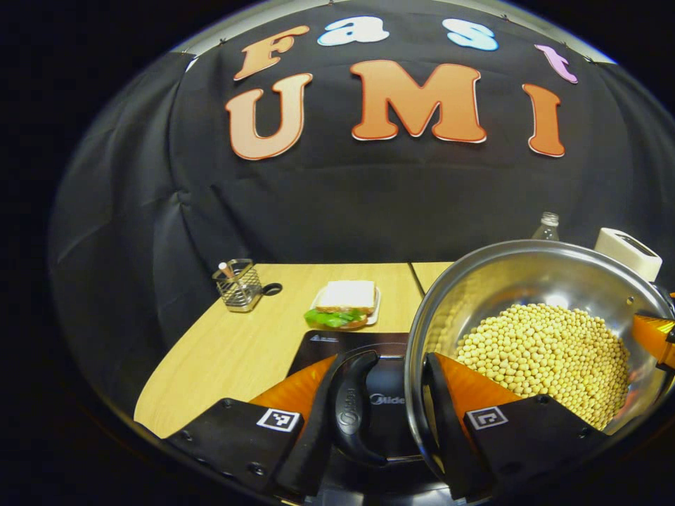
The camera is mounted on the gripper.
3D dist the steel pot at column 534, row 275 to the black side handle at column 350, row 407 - 8.8in
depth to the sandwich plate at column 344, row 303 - 16.1in
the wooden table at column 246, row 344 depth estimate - 14.4in
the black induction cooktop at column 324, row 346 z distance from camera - 11.8in
